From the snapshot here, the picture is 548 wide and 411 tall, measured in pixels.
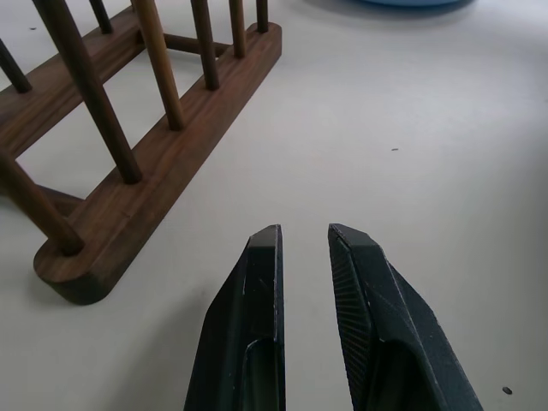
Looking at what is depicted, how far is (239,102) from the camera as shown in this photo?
20.1 centimetres

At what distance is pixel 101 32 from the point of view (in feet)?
0.76

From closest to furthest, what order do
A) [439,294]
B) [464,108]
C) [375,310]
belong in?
1. [375,310]
2. [439,294]
3. [464,108]

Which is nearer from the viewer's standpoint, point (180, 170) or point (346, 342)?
point (346, 342)

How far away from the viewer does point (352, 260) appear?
0.07 m

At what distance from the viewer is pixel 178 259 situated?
0.466ft

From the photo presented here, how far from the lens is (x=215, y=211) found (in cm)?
15.8

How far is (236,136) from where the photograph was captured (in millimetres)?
191

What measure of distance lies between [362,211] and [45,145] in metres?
0.18

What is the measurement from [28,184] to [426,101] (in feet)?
0.69

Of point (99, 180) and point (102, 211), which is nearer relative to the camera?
point (102, 211)

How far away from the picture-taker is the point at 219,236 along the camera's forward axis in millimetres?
149

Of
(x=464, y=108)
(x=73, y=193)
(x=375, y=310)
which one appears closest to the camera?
(x=375, y=310)

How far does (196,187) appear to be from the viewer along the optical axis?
0.549ft

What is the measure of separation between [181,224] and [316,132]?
3.64 inches

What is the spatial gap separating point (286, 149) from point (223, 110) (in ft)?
0.13

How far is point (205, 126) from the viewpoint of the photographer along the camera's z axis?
173 millimetres

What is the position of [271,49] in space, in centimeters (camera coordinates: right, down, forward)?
(-0.2, -10.8, 22.9)

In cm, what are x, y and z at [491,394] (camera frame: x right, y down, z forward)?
(7.0, 6.0, 10.7)

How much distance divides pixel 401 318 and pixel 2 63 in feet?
0.74

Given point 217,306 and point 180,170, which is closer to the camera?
point 217,306

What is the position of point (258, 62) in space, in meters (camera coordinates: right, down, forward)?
(-0.010, -0.092, 0.213)

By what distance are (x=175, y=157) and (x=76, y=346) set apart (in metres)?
0.09
